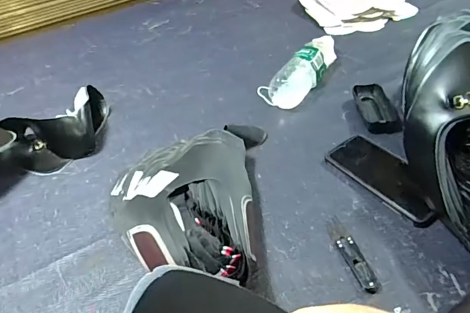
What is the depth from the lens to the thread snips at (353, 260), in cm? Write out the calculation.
Edge pixels: (330, 220), (376, 293)
Physical size across the view ≈ 9.9 cm
Apparent size = sqrt((376 - 330)^2 + (293 - 220)^2) = 86 px
Focal length ≈ 390 px
Distance = focal length * physical size / apparent size = 390 * 9.9 / 86 = 44.9 cm
